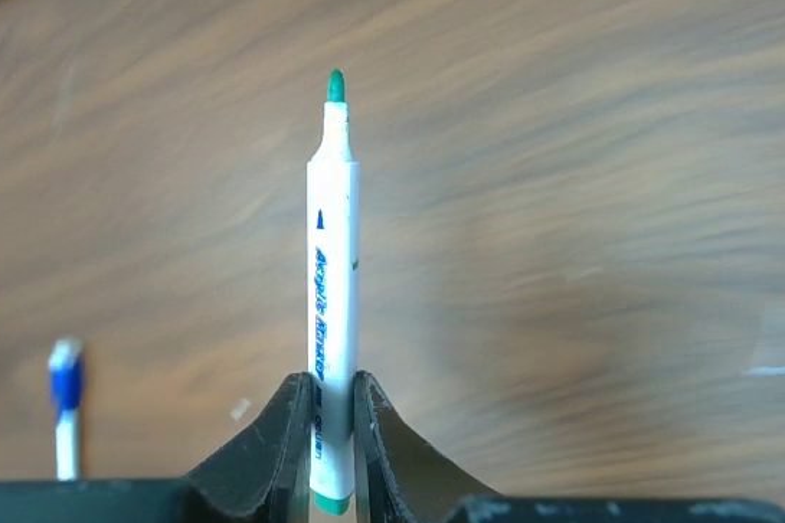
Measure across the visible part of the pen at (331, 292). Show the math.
Actual size ~ 1.1 cm
Opposite edges: (308, 292), (356, 292)
Size in pixels = 356 - 308 = 48 px
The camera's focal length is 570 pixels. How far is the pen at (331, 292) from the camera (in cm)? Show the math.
Distance = focal length * actual size / size in pixels = 570 * 1.1 / 48 = 13.1 cm
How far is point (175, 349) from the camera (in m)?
0.288
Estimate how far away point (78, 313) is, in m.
0.318
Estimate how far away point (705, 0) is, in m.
0.173
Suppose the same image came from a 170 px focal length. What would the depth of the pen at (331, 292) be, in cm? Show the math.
Distance = focal length * actual size / size in pixels = 170 * 1.1 / 48 = 3.9 cm
